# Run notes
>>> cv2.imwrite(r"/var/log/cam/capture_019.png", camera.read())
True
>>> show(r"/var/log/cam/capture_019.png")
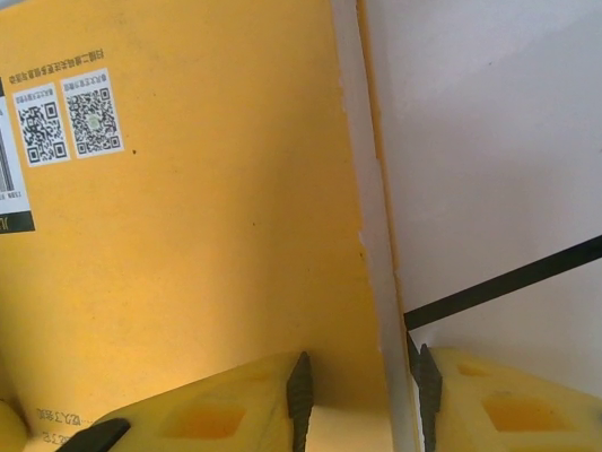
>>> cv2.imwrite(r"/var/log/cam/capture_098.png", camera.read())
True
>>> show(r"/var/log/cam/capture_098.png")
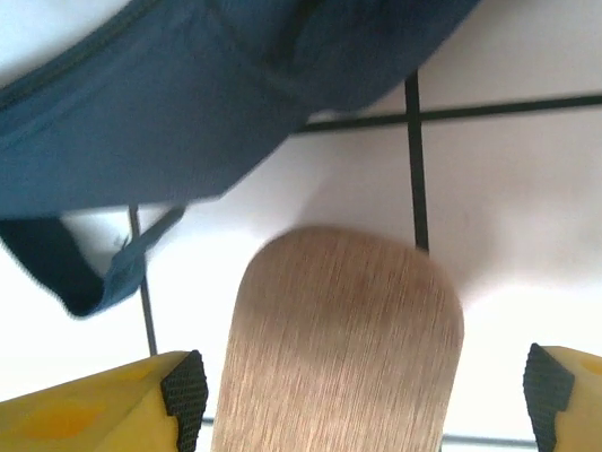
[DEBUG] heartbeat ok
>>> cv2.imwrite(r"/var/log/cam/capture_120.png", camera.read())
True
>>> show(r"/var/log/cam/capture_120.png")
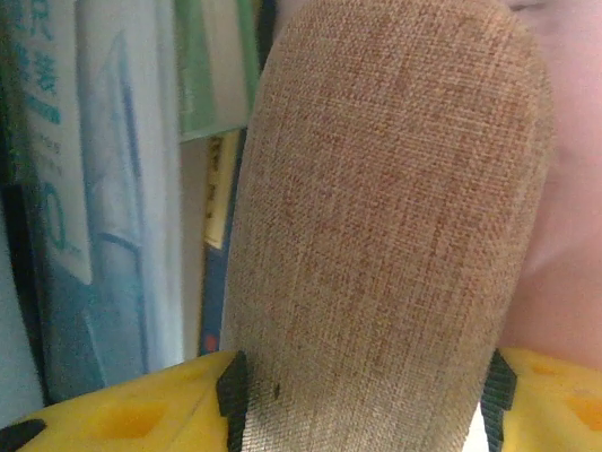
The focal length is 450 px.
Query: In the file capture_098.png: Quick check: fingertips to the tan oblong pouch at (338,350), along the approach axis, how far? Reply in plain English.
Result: About 20 mm along the axis.
